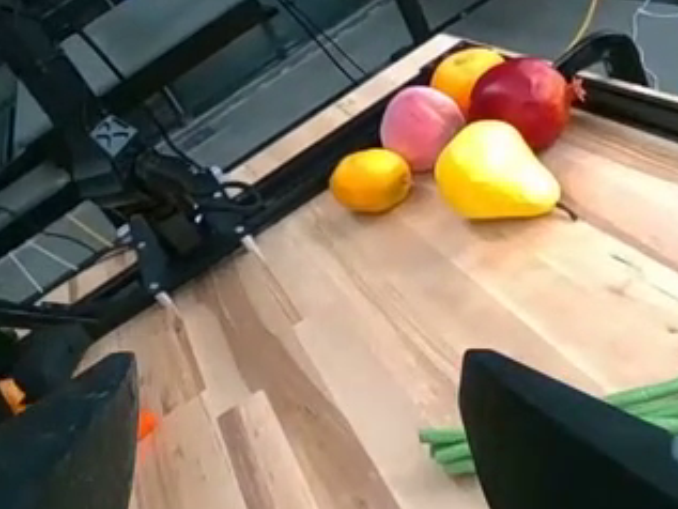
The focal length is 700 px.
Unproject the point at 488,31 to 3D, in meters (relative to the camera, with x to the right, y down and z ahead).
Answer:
(0.617, -0.943, 3.039)

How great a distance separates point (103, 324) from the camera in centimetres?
71.6

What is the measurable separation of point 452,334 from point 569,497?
0.427 meters

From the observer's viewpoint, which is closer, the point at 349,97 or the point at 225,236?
the point at 225,236

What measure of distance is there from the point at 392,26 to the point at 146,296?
3053 mm

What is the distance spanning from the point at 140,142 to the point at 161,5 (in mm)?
711

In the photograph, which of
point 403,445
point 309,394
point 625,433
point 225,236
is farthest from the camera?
point 225,236

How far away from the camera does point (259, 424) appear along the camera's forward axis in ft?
1.696

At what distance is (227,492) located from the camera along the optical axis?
0.478 metres

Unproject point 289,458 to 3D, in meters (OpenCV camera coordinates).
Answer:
(-0.035, 0.141, 0.477)

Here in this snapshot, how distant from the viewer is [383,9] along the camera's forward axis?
12.194 ft

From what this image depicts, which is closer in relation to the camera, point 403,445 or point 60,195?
point 403,445

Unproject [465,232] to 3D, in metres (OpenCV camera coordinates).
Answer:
(0.100, -0.018, 0.586)

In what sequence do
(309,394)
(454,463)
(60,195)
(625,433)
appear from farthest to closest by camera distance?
(60,195), (309,394), (454,463), (625,433)

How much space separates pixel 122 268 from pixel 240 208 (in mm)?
184

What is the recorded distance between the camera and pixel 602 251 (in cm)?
50.5

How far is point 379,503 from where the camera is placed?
42.2 cm

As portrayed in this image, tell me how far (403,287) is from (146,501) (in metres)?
0.258

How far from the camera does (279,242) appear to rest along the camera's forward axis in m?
0.708

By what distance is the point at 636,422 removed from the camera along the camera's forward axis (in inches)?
3.28

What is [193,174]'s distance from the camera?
28.72 inches

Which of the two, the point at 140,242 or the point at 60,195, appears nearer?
the point at 140,242

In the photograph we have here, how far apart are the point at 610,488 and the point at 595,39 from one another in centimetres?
64.9
